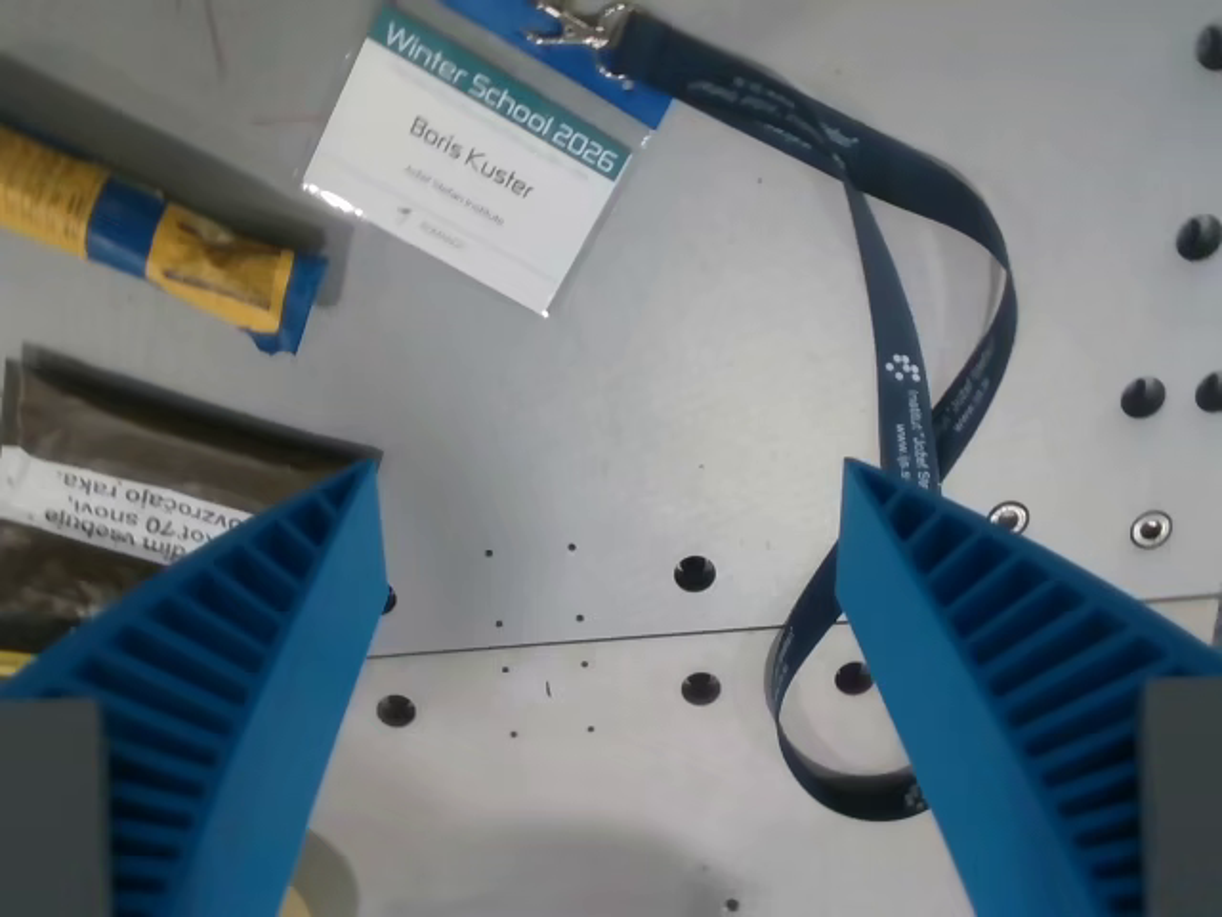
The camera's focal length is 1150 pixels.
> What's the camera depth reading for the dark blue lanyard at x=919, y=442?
46.5 cm.
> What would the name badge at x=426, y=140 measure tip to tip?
10.1 cm.
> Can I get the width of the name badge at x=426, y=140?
7.2 cm.
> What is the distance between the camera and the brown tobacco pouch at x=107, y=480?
47.3 cm.
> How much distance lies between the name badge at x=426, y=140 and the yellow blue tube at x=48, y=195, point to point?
13.0 cm.
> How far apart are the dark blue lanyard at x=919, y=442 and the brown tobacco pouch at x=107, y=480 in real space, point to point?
32.9 cm.
